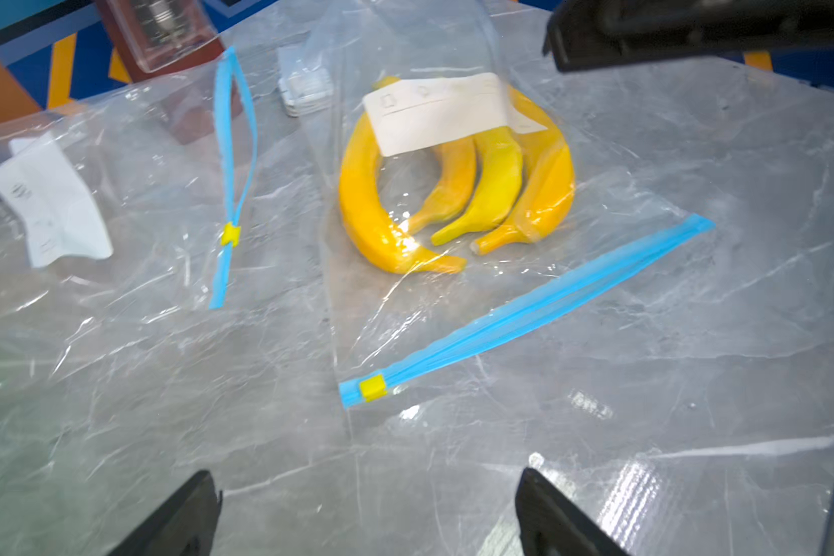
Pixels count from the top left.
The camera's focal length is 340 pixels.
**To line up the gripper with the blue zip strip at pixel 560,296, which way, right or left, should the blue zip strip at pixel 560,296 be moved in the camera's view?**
Left.

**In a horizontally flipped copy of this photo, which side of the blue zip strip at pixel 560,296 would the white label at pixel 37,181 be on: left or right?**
Right.

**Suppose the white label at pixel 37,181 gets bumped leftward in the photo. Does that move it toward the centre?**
No.

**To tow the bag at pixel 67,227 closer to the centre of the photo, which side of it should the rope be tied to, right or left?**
Right.

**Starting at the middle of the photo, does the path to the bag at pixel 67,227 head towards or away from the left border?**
Towards.

